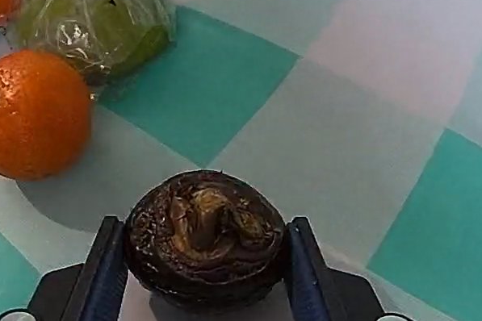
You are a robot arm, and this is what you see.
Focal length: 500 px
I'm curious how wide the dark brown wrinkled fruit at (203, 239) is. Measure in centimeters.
3.6 cm

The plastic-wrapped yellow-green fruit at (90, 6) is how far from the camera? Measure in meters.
0.165 m

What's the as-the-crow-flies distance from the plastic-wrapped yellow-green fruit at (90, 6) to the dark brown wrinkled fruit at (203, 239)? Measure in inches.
3.7 in

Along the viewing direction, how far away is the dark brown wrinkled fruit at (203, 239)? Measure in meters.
0.108 m

